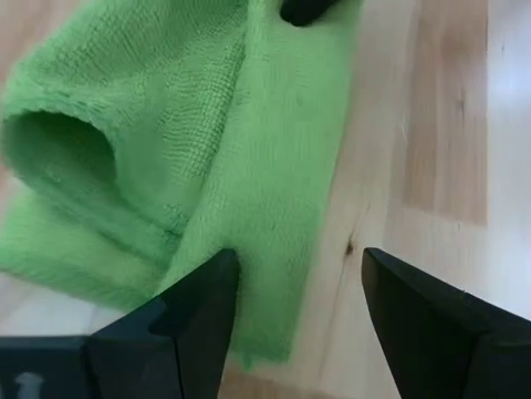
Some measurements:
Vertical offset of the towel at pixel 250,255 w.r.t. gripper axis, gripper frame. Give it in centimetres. Up 0.4 centimeters.
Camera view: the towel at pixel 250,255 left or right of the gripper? Left.
